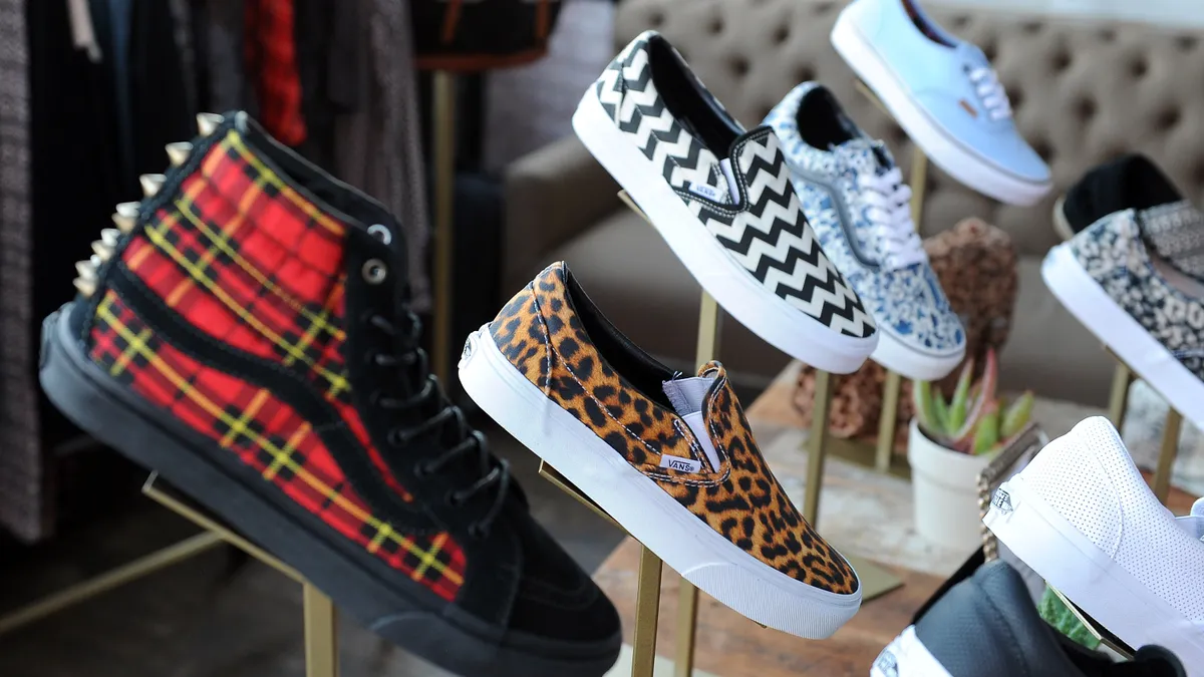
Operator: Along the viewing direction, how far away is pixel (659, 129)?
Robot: 108.7 centimetres
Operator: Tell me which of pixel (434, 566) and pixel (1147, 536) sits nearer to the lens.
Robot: pixel (1147, 536)
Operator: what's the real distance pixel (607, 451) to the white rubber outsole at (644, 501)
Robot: 3.5 centimetres
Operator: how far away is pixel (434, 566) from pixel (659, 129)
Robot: 31.2 centimetres
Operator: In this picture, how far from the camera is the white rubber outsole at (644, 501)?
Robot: 95.2 centimetres
